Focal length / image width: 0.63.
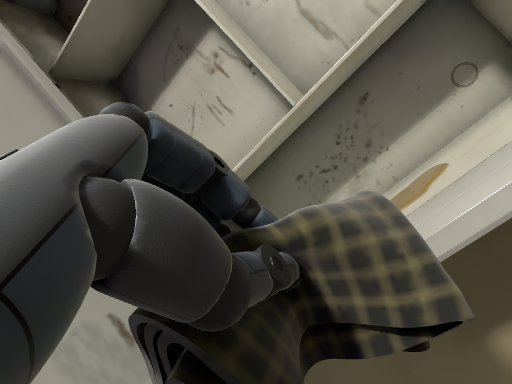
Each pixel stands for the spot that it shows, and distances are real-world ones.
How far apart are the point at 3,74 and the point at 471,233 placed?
0.37 meters

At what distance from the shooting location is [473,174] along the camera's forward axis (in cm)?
20.5

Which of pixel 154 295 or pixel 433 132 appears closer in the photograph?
pixel 154 295

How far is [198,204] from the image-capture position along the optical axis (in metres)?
0.14

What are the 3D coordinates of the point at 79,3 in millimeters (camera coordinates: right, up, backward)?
(-219, 234, -407)

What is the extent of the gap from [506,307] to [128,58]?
0.50m

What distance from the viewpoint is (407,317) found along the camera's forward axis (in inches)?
5.06

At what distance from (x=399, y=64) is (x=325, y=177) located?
0.13 meters

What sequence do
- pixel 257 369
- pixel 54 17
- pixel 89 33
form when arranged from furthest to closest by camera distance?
pixel 54 17 > pixel 89 33 > pixel 257 369

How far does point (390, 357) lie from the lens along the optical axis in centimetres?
38.0

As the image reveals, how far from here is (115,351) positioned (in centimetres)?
20.5

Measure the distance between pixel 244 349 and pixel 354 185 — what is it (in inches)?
10.71

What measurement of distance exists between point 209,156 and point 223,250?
0.186 feet

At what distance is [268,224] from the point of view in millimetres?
140

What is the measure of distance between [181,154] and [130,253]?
0.194ft

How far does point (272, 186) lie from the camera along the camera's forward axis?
1.236ft

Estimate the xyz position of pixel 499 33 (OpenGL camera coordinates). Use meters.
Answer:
(0.209, 0.136, -0.280)

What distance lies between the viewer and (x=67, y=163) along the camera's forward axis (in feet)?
0.22

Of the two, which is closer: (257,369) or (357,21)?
(257,369)

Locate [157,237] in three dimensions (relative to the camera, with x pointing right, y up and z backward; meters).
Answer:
(-0.022, -0.010, -0.071)

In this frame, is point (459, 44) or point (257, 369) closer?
point (257, 369)

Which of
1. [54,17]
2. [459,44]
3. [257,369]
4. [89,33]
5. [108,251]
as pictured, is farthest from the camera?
[54,17]

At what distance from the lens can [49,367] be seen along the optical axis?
0.18m
